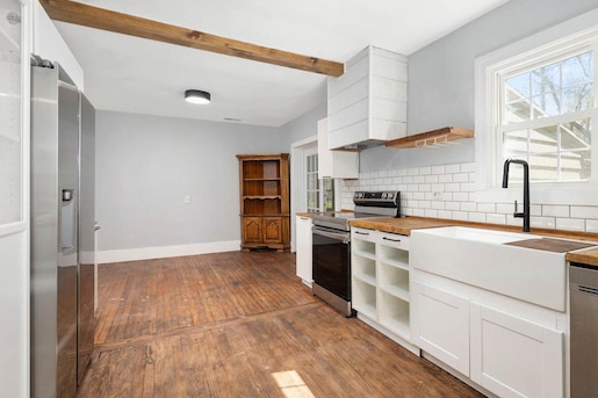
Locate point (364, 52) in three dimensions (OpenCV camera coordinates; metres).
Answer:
(0.68, -1.49, 3.02)

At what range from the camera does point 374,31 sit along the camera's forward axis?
267cm

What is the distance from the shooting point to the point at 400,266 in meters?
2.28

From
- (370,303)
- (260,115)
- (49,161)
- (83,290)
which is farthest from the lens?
(260,115)

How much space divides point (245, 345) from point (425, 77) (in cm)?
291

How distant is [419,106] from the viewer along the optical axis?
9.67 ft

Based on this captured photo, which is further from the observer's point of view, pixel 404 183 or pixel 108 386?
pixel 404 183

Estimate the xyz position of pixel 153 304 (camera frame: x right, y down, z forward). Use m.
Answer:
(-1.54, 1.13, 3.44)

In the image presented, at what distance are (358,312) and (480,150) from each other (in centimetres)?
180

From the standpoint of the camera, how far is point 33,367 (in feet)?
5.19

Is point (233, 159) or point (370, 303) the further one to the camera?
point (233, 159)

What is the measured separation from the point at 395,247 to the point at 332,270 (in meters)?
0.92

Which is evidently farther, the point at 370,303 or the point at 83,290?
the point at 370,303

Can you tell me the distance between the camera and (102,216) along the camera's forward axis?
5421 millimetres

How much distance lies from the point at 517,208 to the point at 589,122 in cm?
68

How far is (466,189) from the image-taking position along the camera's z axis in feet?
8.03

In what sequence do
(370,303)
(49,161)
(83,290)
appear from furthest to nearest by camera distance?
(370,303) > (83,290) > (49,161)

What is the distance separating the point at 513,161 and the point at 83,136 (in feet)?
8.74

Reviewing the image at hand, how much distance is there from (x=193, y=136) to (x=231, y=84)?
2225mm

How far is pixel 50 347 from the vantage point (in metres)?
1.61

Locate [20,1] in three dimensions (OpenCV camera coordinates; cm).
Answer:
(-141, -101, 166)

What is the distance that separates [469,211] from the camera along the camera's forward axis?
2414 millimetres

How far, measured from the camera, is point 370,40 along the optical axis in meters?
2.82
